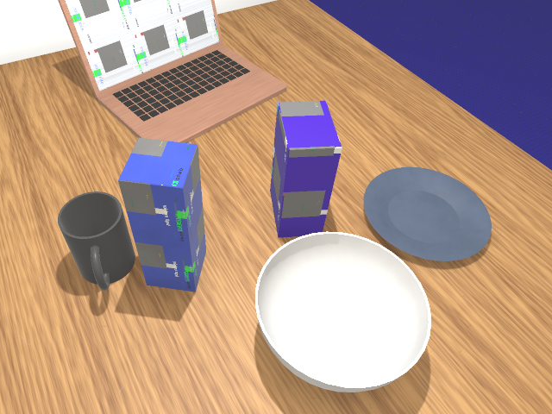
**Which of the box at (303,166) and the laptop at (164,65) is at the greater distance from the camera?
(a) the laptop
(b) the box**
a

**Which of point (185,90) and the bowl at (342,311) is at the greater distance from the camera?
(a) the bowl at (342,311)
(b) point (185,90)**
b

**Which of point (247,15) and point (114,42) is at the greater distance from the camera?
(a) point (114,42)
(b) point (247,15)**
b

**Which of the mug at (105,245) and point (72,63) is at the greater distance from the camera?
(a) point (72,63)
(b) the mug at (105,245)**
a

